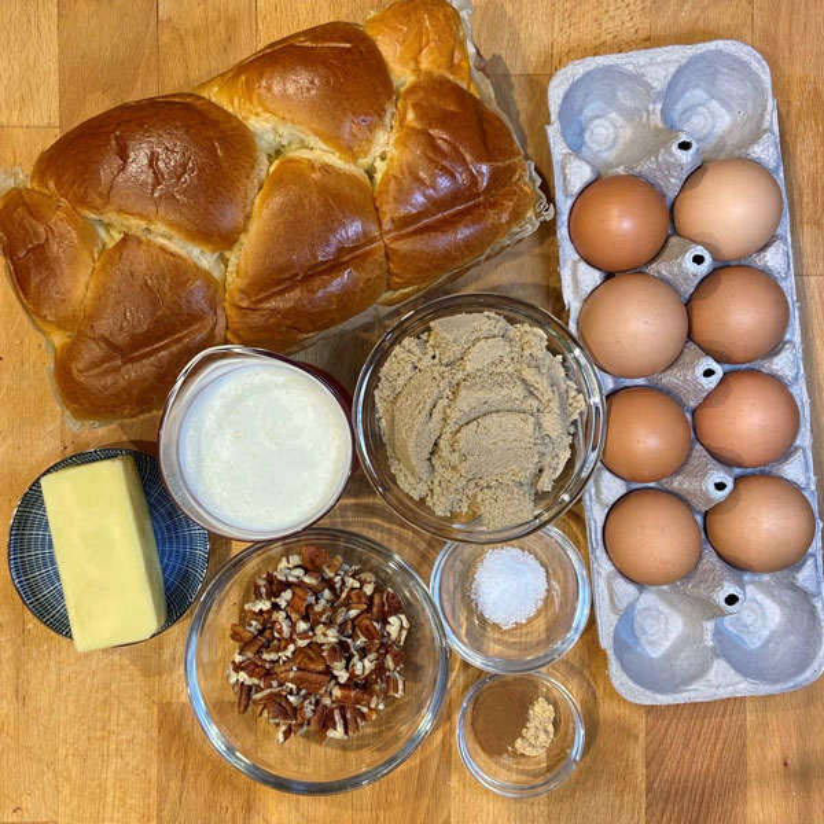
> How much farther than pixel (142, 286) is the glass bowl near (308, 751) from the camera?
7.9 cm
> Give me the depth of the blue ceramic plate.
56.6 cm
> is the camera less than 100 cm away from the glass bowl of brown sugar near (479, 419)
Yes
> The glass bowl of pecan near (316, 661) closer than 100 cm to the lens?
Yes
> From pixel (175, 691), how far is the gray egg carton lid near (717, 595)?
25.9 cm
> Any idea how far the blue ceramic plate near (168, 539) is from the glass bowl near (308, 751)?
12.2 cm
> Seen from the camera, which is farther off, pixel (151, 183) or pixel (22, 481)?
Pixel (22, 481)
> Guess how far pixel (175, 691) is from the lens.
57.7 cm
